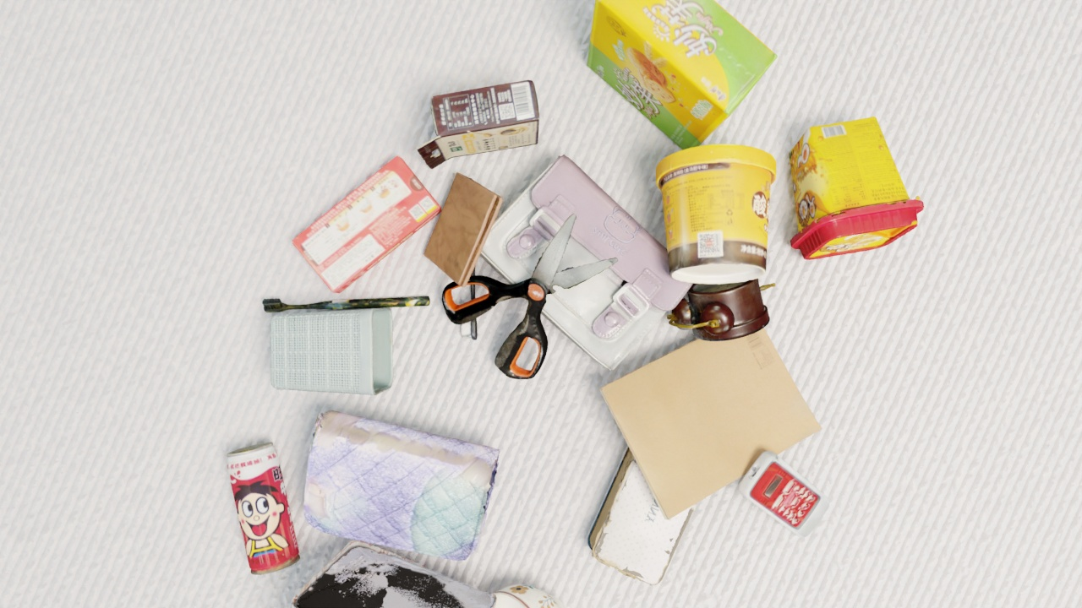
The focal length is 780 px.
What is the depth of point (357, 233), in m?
0.846
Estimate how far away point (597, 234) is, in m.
0.780
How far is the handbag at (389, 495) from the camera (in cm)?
82.4
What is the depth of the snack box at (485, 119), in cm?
81.4
